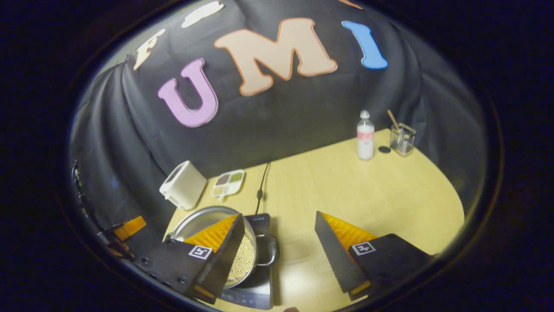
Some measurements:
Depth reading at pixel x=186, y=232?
Approximately 286 mm

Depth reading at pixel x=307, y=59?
Approximately 352 mm

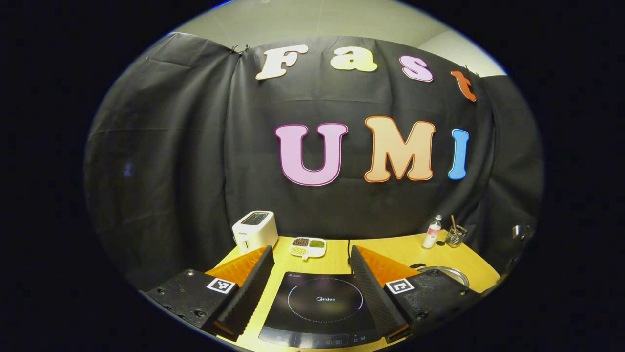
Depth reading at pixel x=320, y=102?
Approximately 609 mm

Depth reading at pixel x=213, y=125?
Approximately 639 mm

